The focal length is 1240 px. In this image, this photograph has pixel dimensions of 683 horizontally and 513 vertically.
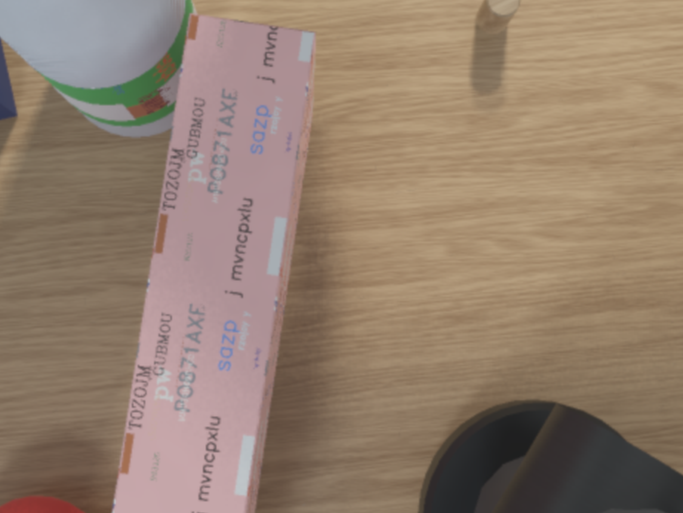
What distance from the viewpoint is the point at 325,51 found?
29.56 inches

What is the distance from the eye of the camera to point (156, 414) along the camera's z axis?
20.73 inches

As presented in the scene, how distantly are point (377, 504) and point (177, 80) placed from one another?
27.5 centimetres

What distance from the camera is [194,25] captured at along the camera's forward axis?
53.6 centimetres

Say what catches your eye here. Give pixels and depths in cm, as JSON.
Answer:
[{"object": "cylinder", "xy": [498, 8], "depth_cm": 70.9}]

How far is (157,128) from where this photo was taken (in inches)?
28.64

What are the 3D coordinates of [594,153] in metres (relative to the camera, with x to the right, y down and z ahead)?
(0.154, -0.063, 0.752)

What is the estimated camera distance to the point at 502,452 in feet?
2.317

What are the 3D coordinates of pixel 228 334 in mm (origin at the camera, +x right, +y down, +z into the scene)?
(-48, 33, 529)

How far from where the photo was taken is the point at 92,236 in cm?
74.1

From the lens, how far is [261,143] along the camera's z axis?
534 mm

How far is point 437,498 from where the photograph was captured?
27.70 inches
